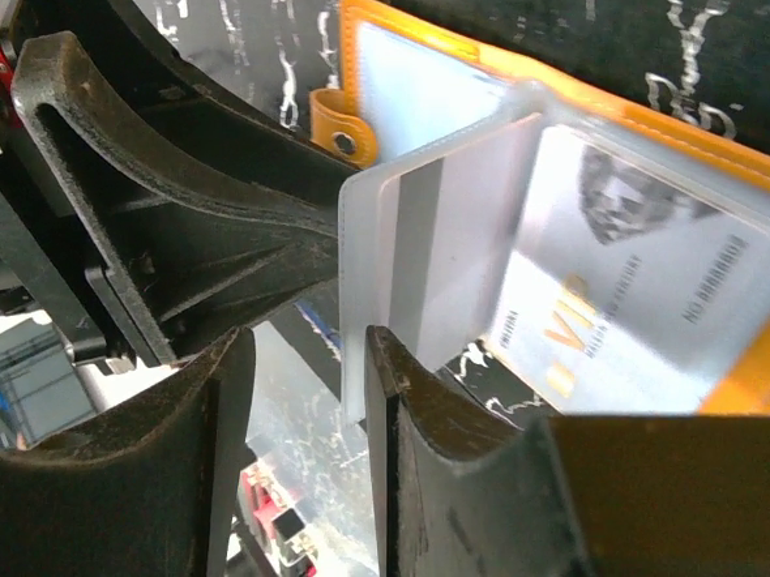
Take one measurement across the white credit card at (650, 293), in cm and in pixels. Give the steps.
Actual size ≈ 6.3 cm
Edges: (512, 253), (763, 327)
Apparent size = √((763 − 512)² + (327 − 253)²) = 262 px
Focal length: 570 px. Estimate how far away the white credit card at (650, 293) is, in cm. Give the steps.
Distance = focal length × actual size / apparent size = 570 × 6.3 / 262 = 13.7 cm
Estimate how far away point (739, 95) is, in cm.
11.1
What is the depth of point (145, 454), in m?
0.065
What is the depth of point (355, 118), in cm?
19.7
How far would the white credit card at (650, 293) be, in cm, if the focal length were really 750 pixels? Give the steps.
Distance = focal length × actual size / apparent size = 750 × 6.3 / 262 = 18.0 cm
